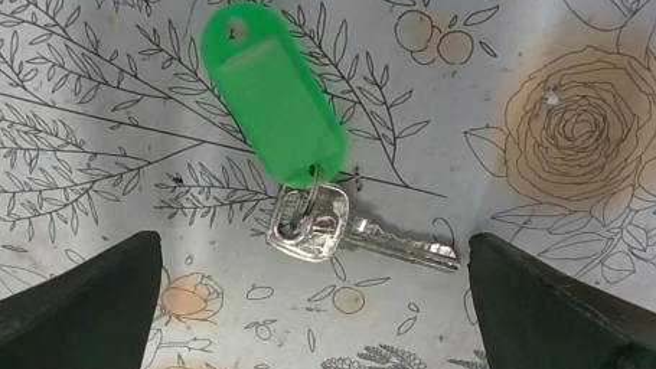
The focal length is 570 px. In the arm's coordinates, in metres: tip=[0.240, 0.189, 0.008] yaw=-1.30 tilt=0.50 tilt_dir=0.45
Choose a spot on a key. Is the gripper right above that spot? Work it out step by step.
Key: pixel (309, 237)
Going straight down, the gripper lands at: (315, 239)
Offset right in the image: about -0.002 m
Offset up in the image: about 0.001 m
Image right, in the arm's axes = (cos(yaw), sin(yaw)) = (cos(-1.30), sin(-1.30)) = (0.267, -0.964)
Image up, in the arm's axes = (-sin(yaw), cos(yaw)) = (0.964, 0.267)
Move = offset right * image right + offset up * image up = -0.002 * (0.267, -0.964) + 0.001 * (0.964, 0.267) = (0.000, 0.002) m
Goal = tip + move = (0.240, 0.189) + (0.000, 0.002) = (0.240, 0.191) m
Distance to move = sqrt(0.000^2 + 0.002^2) = 0.002 m
Lined up (within 0.02 m)? 0.002 < 0.02, so yes
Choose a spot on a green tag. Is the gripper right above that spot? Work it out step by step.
Green tag: pixel (261, 77)
Going straight down, the gripper lands at: (315, 239)
Offset right in the image: about -0.012 m
Offset up in the image: about 0.045 m
Image right, in the arm's axes = (cos(yaw), sin(yaw)) = (cos(-1.30), sin(-1.30)) = (0.267, -0.964)
Image up, in the arm's axes = (-sin(yaw), cos(yaw)) = (0.964, 0.267)
Move = offset right * image right + offset up * image up = -0.012 * (0.267, -0.964) + 0.045 * (0.964, 0.267) = (0.040, 0.024) m
Goal = tip + move = (0.240, 0.189) + (0.040, 0.024) = (0.280, 0.213) m
Distance to move = sqrt(0.040^2 + 0.024^2) = 0.047 m
Lined up (within 0.02 m)? 0.047 >= 0.02, so no
